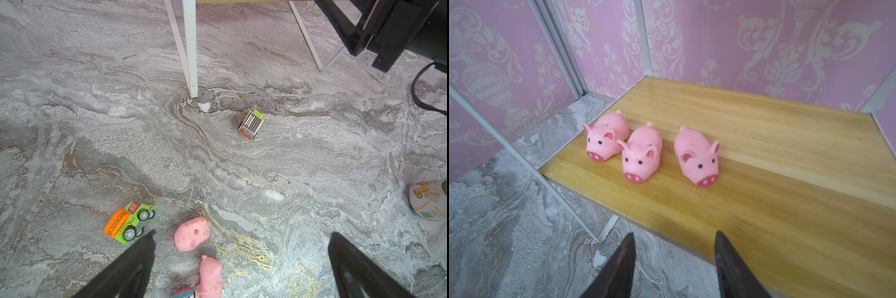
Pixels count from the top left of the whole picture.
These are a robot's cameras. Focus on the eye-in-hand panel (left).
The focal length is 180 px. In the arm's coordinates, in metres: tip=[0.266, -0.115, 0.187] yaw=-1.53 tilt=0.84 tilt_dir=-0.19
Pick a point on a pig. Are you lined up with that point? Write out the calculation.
Pig: pixel (191, 234)
Going straight down, the gripper lands at: (211, 221)
Gap right in the picture ~ -0.026 m
Gap up in the picture ~ -0.012 m
Picture right, in the arm's axes = (cos(yaw), sin(yaw)) = (cos(-1.53), sin(-1.53)) = (0.041, -0.999)
Picture up, in the arm's axes = (-sin(yaw), cos(yaw)) = (0.999, 0.041)
Move = gap right * picture right + gap up * picture up = -0.026 * (0.041, -0.999) + (-0.012) * (0.999, 0.041) = (-0.013, 0.025) m
New position = tip + move = (0.266, -0.115) + (-0.013, 0.025) = (0.253, -0.090) m
Distance to move = sqrt((-0.013)**2 + 0.025**2) = 0.028 m
Lined up (within 0.02 m)? 0.028 >= 0.02, so no
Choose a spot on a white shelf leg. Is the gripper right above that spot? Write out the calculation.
White shelf leg: pixel (191, 52)
Going straight down, the gripper lands at: (211, 221)
Gap right in the picture ~ -0.042 m
Gap up in the picture ~ 0.182 m
Picture right, in the arm's axes = (cos(yaw), sin(yaw)) = (cos(-1.53), sin(-1.53)) = (0.041, -0.999)
Picture up, in the arm's axes = (-sin(yaw), cos(yaw)) = (0.999, 0.041)
Move = gap right * picture right + gap up * picture up = -0.042 * (0.041, -0.999) + 0.182 * (0.999, 0.041) = (0.180, 0.049) m
New position = tip + move = (0.266, -0.115) + (0.180, 0.049) = (0.446, -0.066) m
Distance to move = sqrt(0.180**2 + 0.049**2) = 0.187 m
Lined up (within 0.02 m)? 0.187 >= 0.02, so no
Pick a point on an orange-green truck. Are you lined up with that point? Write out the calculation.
Orange-green truck: pixel (128, 223)
Going straight down, the gripper lands at: (211, 221)
Gap right in the picture ~ -0.099 m
Gap up in the picture ~ 0.001 m
Picture right, in the arm's axes = (cos(yaw), sin(yaw)) = (cos(-1.53), sin(-1.53)) = (0.041, -0.999)
Picture up, in the arm's axes = (-sin(yaw), cos(yaw)) = (0.999, 0.041)
Move = gap right * picture right + gap up * picture up = -0.099 * (0.041, -0.999) + 0.001 * (0.999, 0.041) = (-0.003, 0.099) m
New position = tip + move = (0.266, -0.115) + (-0.003, 0.099) = (0.263, -0.016) m
Distance to move = sqrt((-0.003)**2 + 0.099**2) = 0.099 m
Lined up (within 0.02 m)? 0.099 >= 0.02, so no
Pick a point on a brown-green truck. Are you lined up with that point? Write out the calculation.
Brown-green truck: pixel (250, 124)
Going straight down, the gripper lands at: (211, 221)
Gap right in the picture ~ 0.049 m
Gap up in the picture ~ 0.131 m
Picture right, in the arm's axes = (cos(yaw), sin(yaw)) = (cos(-1.53), sin(-1.53)) = (0.041, -0.999)
Picture up, in the arm's axes = (-sin(yaw), cos(yaw)) = (0.999, 0.041)
Move = gap right * picture right + gap up * picture up = 0.049 * (0.041, -0.999) + 0.131 * (0.999, 0.041) = (0.133, -0.044) m
New position = tip + move = (0.266, -0.115) + (0.133, -0.044) = (0.399, -0.159) m
Distance to move = sqrt(0.133**2 + (-0.044)**2) = 0.140 m
Lined up (within 0.02 m)? 0.140 >= 0.02, so no
